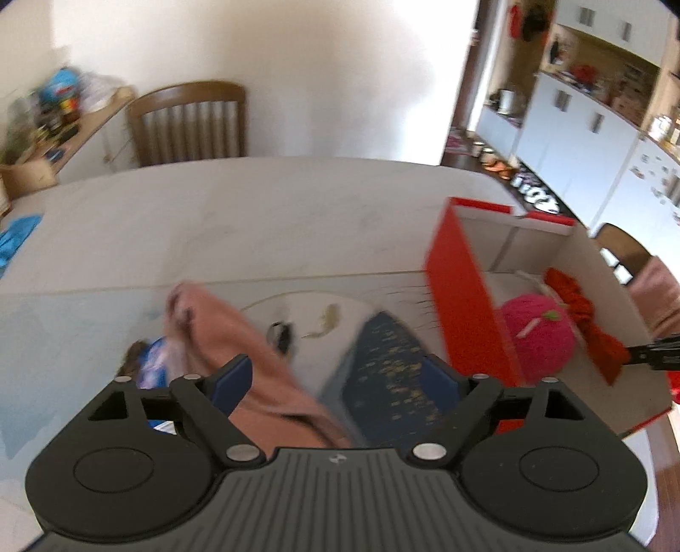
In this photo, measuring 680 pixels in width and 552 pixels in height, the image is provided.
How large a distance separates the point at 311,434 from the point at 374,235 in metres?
0.282

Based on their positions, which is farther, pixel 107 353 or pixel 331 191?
pixel 331 191

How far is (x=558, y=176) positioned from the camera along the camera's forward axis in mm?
1753

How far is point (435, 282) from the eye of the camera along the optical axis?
1.133 feet

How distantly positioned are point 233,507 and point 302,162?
551 mm

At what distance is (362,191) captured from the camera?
48.7cm

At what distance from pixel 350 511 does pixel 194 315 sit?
0.243 meters

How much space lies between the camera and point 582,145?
1.454 metres

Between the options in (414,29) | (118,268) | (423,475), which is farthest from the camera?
(414,29)

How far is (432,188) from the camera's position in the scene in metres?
0.517

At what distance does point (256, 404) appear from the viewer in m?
0.228

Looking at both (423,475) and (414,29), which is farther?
(414,29)

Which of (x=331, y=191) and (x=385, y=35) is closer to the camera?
(x=331, y=191)

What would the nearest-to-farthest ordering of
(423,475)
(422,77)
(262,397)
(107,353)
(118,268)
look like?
(423,475) < (262,397) < (107,353) < (118,268) < (422,77)

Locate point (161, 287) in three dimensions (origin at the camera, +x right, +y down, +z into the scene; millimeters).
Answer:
(-203, 4, 330)

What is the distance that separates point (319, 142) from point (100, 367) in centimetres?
114.2

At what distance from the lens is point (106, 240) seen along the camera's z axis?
372 millimetres

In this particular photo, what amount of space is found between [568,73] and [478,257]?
2482mm

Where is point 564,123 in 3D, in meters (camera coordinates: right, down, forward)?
(1.559, -1.100, 1.553)

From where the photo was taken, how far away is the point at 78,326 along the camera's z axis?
11.00 inches

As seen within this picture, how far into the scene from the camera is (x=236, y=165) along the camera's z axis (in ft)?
1.683

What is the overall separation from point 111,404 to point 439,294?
317 mm

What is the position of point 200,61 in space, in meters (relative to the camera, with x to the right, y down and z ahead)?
(-0.470, -0.772, 0.829)
